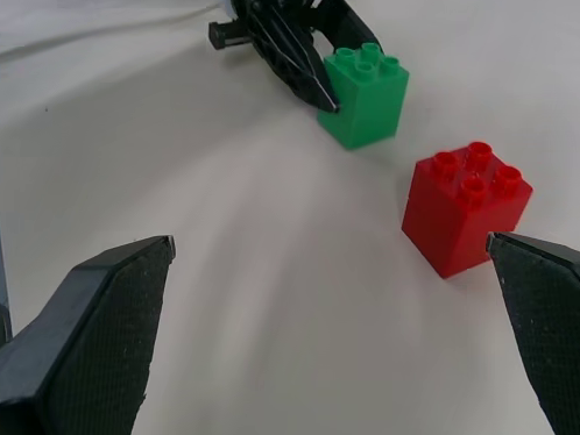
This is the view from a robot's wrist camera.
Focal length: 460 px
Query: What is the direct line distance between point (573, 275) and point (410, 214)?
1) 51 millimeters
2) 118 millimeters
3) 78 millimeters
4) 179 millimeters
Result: 2
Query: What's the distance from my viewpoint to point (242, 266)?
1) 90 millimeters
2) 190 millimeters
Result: 2
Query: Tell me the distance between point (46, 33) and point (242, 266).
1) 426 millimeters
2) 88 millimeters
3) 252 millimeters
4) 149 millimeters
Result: 3
